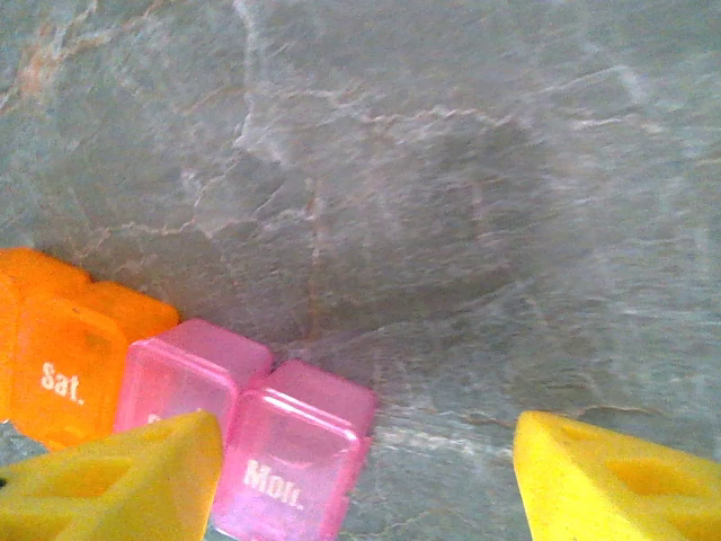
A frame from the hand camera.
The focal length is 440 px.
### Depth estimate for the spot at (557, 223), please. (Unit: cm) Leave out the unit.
9.4

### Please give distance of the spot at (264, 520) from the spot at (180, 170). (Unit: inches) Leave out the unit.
3.4

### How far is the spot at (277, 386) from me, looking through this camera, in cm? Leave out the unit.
10.0

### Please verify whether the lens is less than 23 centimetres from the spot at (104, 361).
Yes

